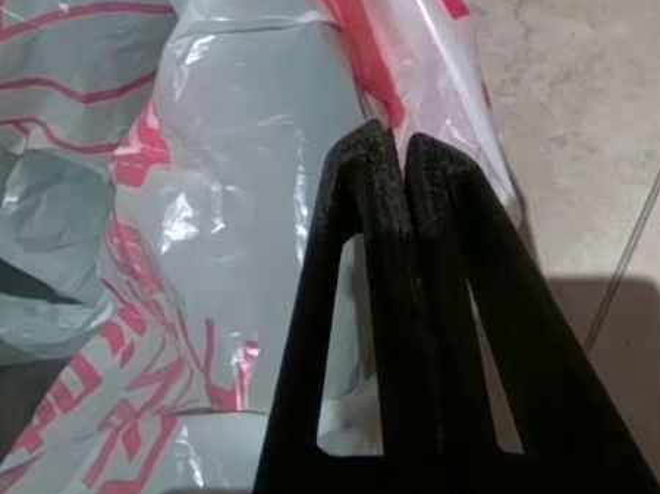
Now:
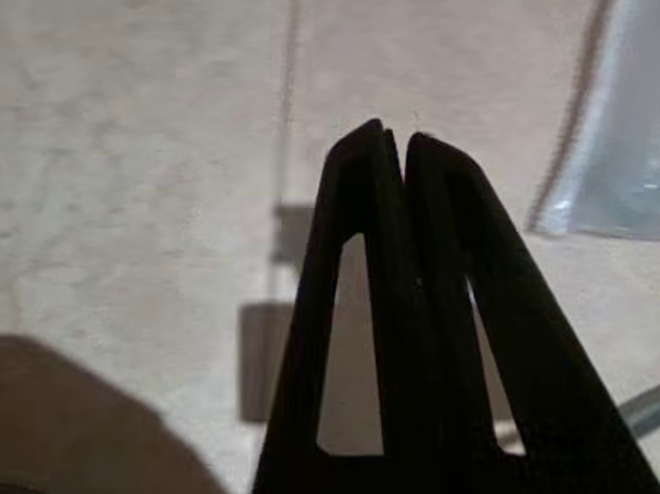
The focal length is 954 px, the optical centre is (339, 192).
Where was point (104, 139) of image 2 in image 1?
[524, 10]
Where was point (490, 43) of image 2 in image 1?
out of view
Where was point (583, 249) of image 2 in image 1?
out of view
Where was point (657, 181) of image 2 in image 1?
out of view
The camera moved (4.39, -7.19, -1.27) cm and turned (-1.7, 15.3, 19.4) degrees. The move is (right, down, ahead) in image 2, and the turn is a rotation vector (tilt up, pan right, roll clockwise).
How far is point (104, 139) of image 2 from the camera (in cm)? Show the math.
In image 1: (524, 10)
Lens distortion: small
Corrected for the turn = (524, 10) rotated by (1.7, -15.3, -19.4) degrees = (196, -26)
Disparity in y = -26 - 139 = -165 px
Pixels from centre = -26 - 192 = -218 px
Depth = (focal length * move down - pixels from centre * move ahead) / disparity = (954 * (-7.19) - (-218) * (-1.27)) / (-165) = (-6859.26 - 276.86) / (-165) = -7136.12 / (-165) = 43.2 cm
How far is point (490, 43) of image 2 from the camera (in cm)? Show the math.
In image 1: out of view, so can't triangulate
Estimated depth ≈ 42.7 cm
